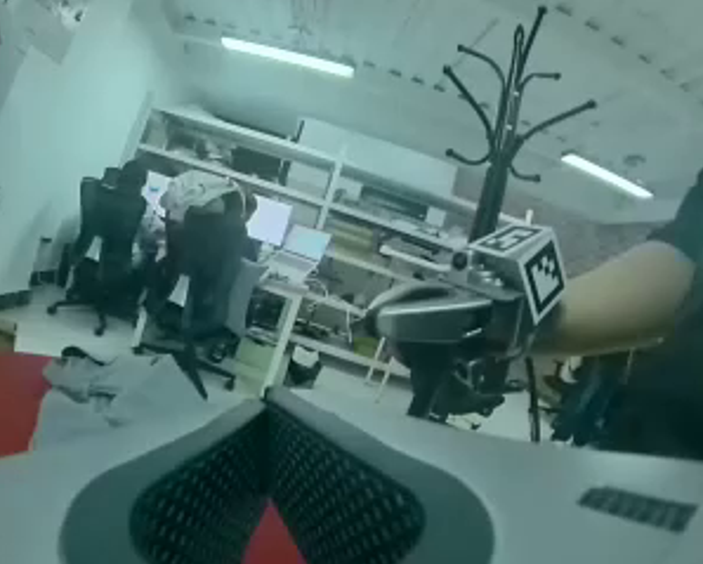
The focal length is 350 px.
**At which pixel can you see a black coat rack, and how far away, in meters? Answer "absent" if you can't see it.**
(513,100), 0.78 m

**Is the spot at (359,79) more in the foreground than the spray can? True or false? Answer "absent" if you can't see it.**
absent

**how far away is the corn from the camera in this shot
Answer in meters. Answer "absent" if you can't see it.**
absent

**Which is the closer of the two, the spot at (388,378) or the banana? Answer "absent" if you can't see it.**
absent

